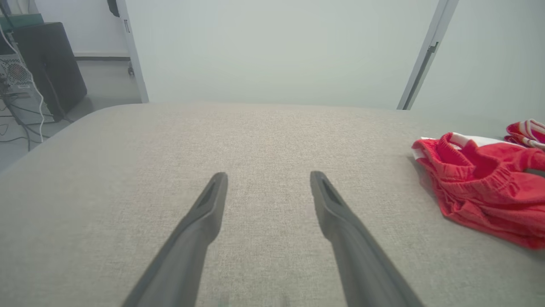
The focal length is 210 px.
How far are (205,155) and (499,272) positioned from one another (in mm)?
337

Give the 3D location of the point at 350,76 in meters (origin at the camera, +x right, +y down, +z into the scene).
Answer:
(0.269, -0.242, 0.706)

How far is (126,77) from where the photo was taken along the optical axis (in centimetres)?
190.3

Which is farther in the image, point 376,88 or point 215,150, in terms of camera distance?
point 376,88

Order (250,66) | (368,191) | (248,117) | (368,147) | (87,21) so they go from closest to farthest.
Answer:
(368,191)
(368,147)
(248,117)
(250,66)
(87,21)

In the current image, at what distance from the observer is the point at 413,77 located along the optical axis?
733 mm

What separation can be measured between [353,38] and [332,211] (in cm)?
70.4

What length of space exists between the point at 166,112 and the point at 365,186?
14.26 inches

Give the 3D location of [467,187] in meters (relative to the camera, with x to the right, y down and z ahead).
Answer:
(0.202, 0.041, 0.208)

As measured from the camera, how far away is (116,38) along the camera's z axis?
2.012 m

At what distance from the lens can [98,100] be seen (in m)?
1.523

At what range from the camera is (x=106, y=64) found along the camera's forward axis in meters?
2.124

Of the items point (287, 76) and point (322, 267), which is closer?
point (322, 267)

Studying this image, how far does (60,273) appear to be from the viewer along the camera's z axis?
16.1 cm

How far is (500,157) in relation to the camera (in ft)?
0.672

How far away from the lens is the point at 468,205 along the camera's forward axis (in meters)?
0.208

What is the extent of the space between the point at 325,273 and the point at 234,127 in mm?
251

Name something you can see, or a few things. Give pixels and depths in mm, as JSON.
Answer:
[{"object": "garment", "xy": [480, 191], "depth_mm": 200}]
